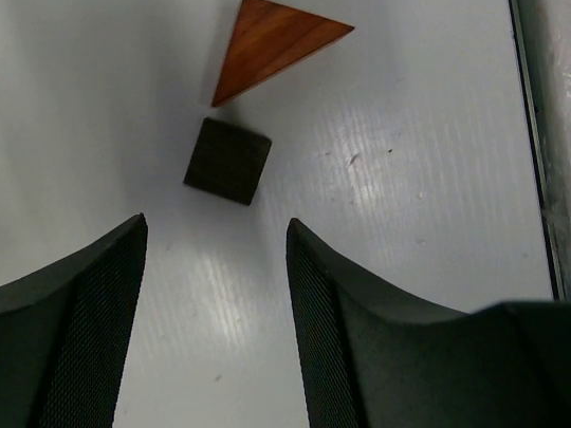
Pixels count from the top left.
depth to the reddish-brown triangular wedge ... 15 centimeters.
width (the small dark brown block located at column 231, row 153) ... 3 centimeters.
